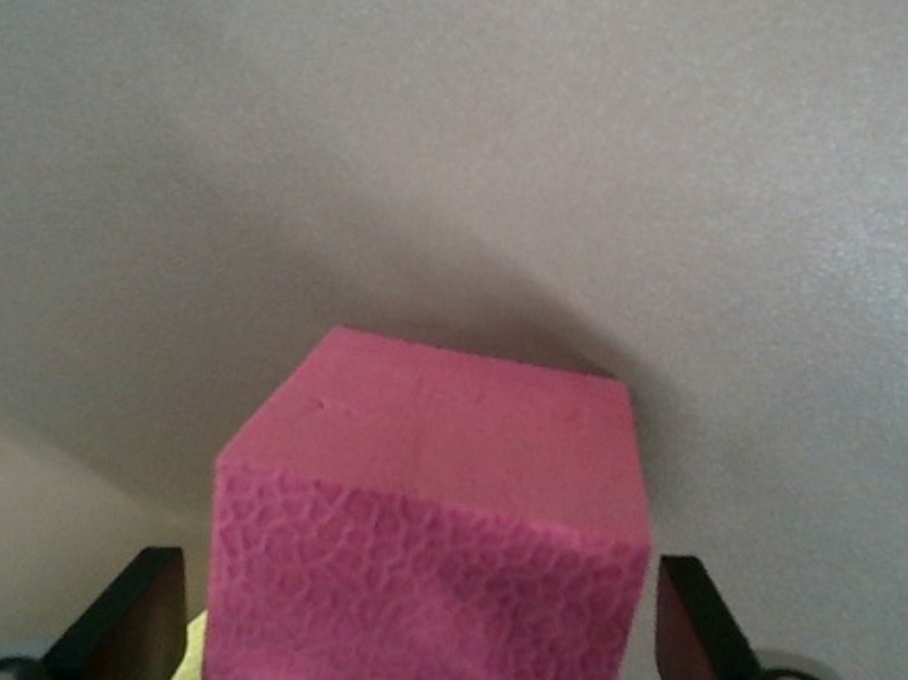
<question>Homework: in the wrist camera image, how far above or below the gripper axis is the pink-red block at (426, 593)?</question>
<answer>Up by 25 millimeters</answer>
<question>how much to nudge the hand left or right for the pink-red block at (426, 593)</question>
<answer>Right by 4 millimeters</answer>
